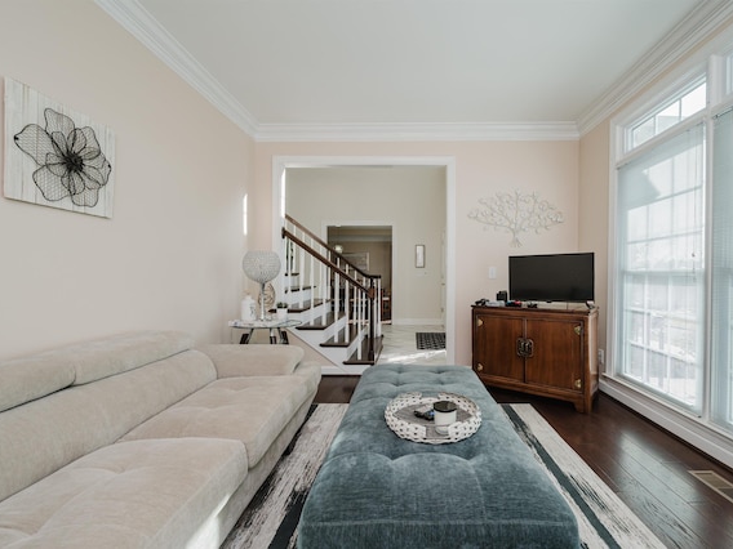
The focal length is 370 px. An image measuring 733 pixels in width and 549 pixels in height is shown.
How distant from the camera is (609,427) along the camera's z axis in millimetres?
2605

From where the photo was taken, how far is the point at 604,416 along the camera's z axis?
9.18ft

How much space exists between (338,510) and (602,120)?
3.92 metres

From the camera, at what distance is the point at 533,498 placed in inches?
43.3

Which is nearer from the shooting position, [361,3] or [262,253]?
[361,3]

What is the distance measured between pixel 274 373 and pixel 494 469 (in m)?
1.56

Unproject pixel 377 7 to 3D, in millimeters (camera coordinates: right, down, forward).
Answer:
(70, -1601, 2210)

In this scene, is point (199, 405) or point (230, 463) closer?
point (230, 463)

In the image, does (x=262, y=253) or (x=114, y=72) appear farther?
(x=262, y=253)

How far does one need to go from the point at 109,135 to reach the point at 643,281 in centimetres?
383

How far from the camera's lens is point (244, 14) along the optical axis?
2345mm

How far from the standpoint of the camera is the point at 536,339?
124 inches

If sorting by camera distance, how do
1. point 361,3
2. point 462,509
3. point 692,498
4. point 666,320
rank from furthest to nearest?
point 666,320 → point 361,3 → point 692,498 → point 462,509

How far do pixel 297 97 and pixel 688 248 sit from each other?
3.30 meters

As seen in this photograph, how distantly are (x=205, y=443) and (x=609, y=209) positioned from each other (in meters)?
3.56

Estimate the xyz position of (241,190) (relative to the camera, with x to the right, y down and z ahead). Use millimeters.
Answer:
(-1276, -874, 3885)

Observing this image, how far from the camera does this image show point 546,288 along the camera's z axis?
3.37 meters

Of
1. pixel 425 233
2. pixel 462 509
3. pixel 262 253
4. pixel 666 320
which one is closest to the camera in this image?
pixel 462 509

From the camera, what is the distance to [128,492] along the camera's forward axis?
1.12 m

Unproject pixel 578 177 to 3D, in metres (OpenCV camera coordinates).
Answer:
(2.27, -1.04, 3.85)

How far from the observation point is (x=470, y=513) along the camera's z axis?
1.06 metres

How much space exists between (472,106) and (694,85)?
1.65 meters

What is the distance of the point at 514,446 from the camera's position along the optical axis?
141cm
